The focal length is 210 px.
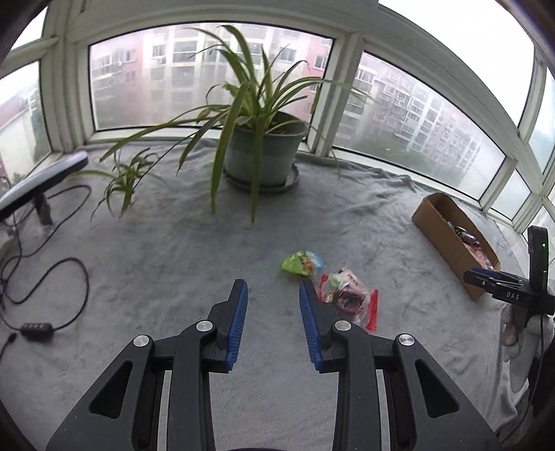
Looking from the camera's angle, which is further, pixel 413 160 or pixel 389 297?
pixel 413 160

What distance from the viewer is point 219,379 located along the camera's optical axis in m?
0.164

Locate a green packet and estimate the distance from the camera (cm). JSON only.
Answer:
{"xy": [302, 262], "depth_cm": 25.9}

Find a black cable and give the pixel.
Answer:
[88, 284]

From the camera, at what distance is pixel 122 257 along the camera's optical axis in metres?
0.226

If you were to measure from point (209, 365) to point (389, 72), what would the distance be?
1.979ft

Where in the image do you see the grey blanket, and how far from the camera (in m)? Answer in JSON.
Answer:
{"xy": [173, 260], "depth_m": 0.243}

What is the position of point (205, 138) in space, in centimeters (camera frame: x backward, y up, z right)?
(-44.5, 21.4, -15.8)

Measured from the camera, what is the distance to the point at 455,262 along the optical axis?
31.3 cm

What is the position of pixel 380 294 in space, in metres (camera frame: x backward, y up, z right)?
(-0.263, -0.089, 0.150)

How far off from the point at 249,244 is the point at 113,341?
0.212 meters

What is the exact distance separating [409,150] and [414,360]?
65.3 cm

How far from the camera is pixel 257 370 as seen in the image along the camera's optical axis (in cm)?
17.7

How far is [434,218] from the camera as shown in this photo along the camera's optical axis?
348mm

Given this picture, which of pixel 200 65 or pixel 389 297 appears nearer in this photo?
pixel 389 297

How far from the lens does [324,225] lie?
0.337 meters

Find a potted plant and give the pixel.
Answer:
(264, 149)

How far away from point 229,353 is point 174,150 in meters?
0.466

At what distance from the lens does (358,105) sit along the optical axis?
1.422 feet

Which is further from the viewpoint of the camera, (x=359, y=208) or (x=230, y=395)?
(x=359, y=208)

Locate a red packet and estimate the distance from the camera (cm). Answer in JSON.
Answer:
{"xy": [350, 298], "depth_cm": 22.3}

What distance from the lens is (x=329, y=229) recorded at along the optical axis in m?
0.332
